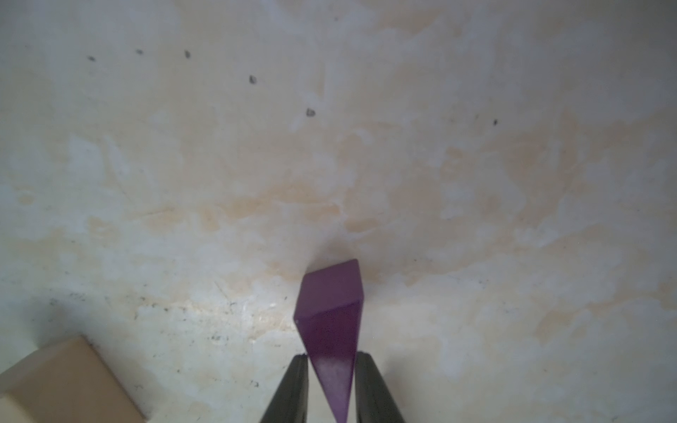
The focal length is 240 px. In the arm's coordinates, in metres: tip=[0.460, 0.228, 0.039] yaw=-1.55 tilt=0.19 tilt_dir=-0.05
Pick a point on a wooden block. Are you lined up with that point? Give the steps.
Wooden block: pixel (60, 386)
Going straight down, the gripper lands at: (336, 352)
Gap right in the image ≈ -0.120 m
Gap up in the image ≈ -0.020 m
Image right, in the arm's axes = (cos(yaw), sin(yaw)) = (cos(-1.55), sin(-1.55)) = (0.021, -1.000)
Image up, in the arm's axes = (-sin(yaw), cos(yaw)) = (1.000, 0.021)
Move = gap right × image right + gap up × image up = -0.120 × (0.021, -1.000) + (-0.020) × (1.000, 0.021) = (-0.023, 0.120) m
Target = tip + move = (0.460, 0.228) + (-0.023, 0.120) = (0.437, 0.348) m
Length of the move = √((-0.023)² + 0.120²) = 0.122 m
Lined up (within 0.02 m)? 0.122 ≥ 0.02, so no
